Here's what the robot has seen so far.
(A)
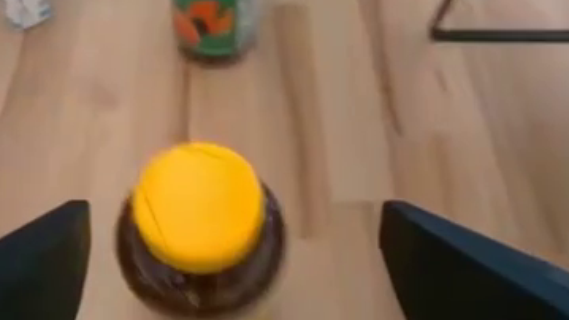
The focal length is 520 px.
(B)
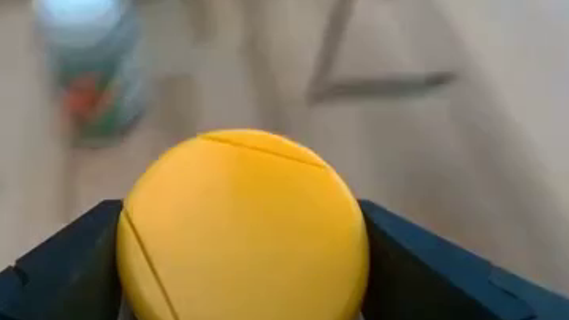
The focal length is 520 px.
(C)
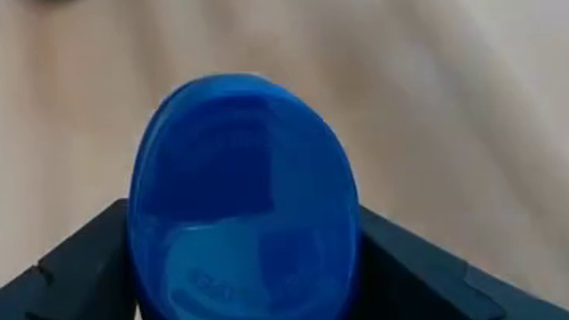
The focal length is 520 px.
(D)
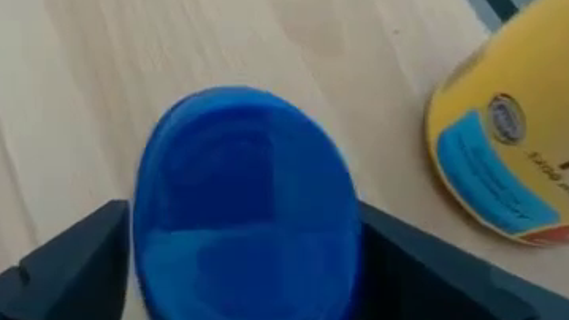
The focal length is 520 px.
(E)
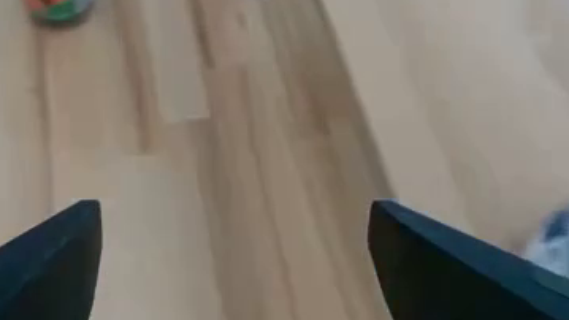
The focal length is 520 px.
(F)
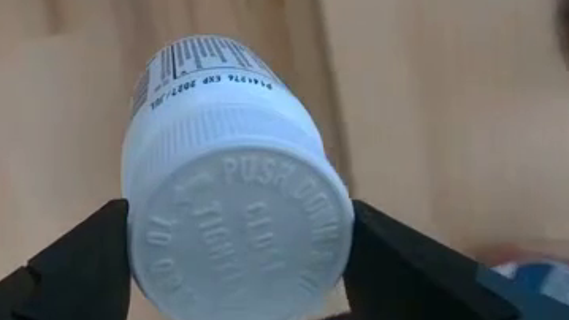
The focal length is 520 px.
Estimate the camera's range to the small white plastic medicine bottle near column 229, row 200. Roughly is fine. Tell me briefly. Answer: I'd say 4 inches.
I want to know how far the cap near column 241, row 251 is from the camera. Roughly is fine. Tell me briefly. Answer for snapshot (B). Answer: The depth is 3 inches.
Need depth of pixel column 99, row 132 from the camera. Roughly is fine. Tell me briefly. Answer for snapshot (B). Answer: About 13 inches from the camera.
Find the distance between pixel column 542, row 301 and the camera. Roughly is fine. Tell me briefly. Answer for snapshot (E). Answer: About 3 inches from the camera.
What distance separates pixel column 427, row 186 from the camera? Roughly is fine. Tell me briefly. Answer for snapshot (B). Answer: Estimated at 15 inches.
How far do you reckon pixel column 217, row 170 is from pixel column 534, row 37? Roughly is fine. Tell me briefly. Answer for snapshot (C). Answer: 20 inches or so.
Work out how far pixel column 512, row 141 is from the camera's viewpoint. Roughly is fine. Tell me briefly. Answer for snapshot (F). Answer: I'd estimate 10 inches.
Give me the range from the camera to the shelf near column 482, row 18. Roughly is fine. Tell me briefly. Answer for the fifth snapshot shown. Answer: Approximately 13 inches.
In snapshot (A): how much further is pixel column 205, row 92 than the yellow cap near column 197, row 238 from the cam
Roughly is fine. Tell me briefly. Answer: 7 inches behind.
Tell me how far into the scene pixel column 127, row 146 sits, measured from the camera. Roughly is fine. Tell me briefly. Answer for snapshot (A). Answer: 13 inches or so.
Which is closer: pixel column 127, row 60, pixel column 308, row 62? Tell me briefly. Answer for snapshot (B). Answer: Pixel column 127, row 60, I think.
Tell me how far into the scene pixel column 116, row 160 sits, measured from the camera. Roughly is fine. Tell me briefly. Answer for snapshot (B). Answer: I'd estimate 14 inches.
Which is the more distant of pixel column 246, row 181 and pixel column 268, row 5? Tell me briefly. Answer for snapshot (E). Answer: It's pixel column 268, row 5.
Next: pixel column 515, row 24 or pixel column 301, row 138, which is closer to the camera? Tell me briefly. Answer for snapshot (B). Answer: That's pixel column 301, row 138.
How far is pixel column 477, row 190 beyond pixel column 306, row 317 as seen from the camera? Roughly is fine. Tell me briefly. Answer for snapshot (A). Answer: It's 2 inches farther away.
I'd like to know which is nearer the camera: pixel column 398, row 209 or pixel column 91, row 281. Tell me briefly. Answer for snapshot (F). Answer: That's pixel column 91, row 281.
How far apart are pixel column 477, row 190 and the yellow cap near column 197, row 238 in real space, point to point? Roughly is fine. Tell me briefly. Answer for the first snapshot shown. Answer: That's roughly 9 inches.
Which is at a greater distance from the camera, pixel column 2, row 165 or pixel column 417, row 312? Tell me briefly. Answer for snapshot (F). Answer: The farther one is pixel column 2, row 165.
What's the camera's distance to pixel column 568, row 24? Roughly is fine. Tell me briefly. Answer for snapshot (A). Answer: Estimated at 17 inches.
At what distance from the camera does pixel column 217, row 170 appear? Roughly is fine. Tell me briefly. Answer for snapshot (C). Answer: Roughly 3 inches from the viewpoint.
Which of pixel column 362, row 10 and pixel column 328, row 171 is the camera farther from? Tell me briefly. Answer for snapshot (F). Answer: Pixel column 362, row 10 is further away.
